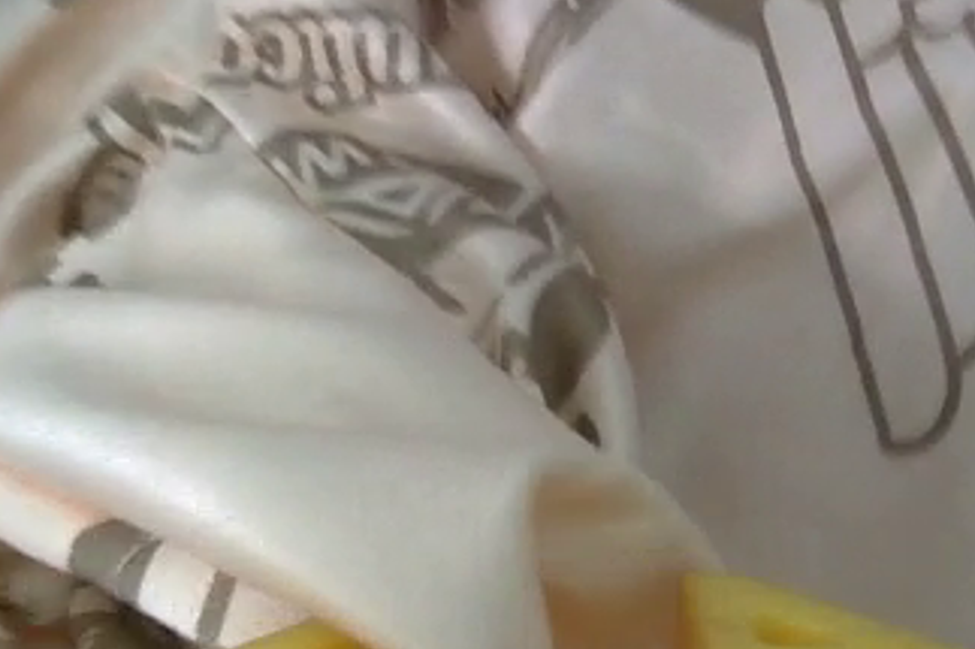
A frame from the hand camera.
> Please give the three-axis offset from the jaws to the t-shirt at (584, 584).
Right 0.1 cm, up 0.6 cm, forward 0.0 cm.
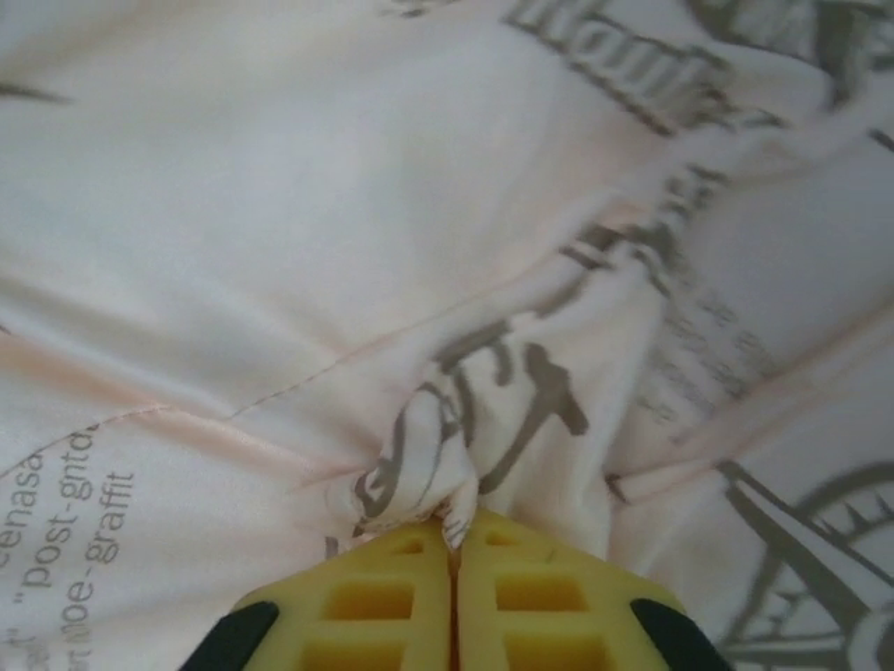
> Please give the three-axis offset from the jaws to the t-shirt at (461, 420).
Right 0.1 cm, up 2.0 cm, forward 0.8 cm.
